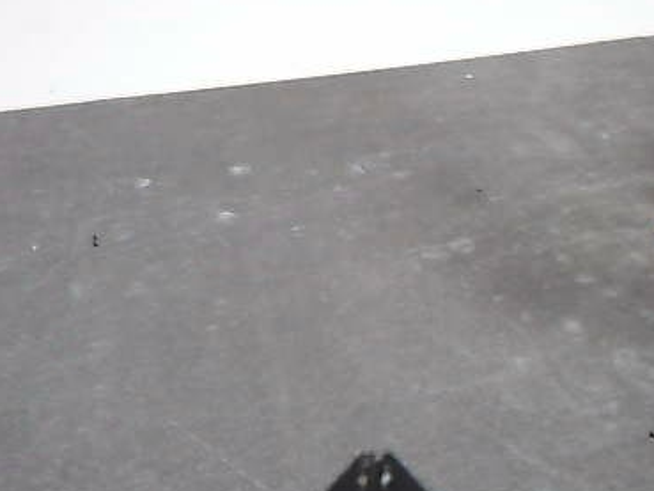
Depth of the spot at <422, 257> from the viewer?
=> Roughly 0.429 meters.
how far away is the spot at <243, 312> from the camera in this shot
=> Roughly 0.393 meters.
Depth estimate for the spot at <592, 291>, please.
=> Roughly 0.389 meters.
For this image, determine the depth of the spot at <280, 289>.
=> Roughly 0.409 meters.
Less than 0.66 meters between the lens and the spot at <369, 401>? Reply YES or NO.
=> YES.
Find the real distance, not the image one, between the spot at <592, 291> and the spot at <559, 429>.
=> Roughly 0.107 meters.
Can you tell if the spot at <651, 224> is closer to the camera than the spot at <559, 429>? Reply YES or NO.
=> NO.
Find the real distance, not the image one, between the spot at <369, 401> and the spot at <422, 257>.
=> Roughly 0.122 meters.
